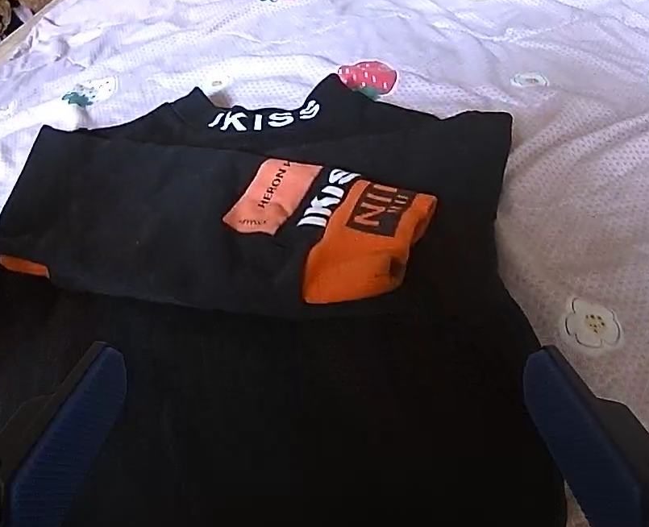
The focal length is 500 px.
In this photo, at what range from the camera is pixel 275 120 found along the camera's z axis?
38.2 cm

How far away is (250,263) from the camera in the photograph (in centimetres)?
28.0

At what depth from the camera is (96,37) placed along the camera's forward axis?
60.2cm

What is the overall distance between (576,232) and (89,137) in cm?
39.1

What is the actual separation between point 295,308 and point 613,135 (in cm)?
26.1

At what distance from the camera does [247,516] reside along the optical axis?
0.181 m

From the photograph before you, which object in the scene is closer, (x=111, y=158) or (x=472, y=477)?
(x=472, y=477)

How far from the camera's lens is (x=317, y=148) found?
1.118 feet

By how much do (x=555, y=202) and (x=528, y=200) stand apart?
18mm

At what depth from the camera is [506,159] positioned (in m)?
0.295

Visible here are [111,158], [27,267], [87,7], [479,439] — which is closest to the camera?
[479,439]

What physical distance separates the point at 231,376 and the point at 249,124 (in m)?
0.221

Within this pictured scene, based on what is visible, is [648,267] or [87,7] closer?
[648,267]

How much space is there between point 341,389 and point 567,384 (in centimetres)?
13.8

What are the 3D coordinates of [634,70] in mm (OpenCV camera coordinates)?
(291, -172, 370)

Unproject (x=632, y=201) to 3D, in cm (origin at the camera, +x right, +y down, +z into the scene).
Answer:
(20.0, -3.5, 27.5)

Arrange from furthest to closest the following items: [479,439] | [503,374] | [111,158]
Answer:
[111,158]
[503,374]
[479,439]

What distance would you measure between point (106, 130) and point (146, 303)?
22.7 centimetres

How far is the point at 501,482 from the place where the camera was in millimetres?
167

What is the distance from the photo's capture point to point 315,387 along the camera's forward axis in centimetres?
22.2

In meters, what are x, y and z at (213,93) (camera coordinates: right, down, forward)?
(-0.107, -0.161, 0.446)

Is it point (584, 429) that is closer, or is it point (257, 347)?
point (584, 429)

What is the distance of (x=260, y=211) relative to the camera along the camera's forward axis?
12.10 inches
